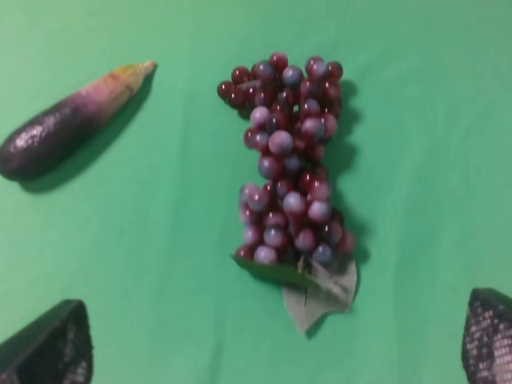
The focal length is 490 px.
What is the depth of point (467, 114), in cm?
42.5
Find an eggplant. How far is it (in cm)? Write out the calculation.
Pixel: (70, 122)
Edge pixels: (64, 98), (90, 137)
Span in the image = √((90 − 64)² + (137 − 98)²) = 47 px
True span ≈ 4.0 cm
Distance from the camera = focal length × true span / span in the image = 490 × 4.0 / 47 = 41.7 cm
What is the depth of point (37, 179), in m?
0.45
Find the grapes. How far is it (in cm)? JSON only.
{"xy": [288, 164], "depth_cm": 37.2}
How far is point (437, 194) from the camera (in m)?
0.40
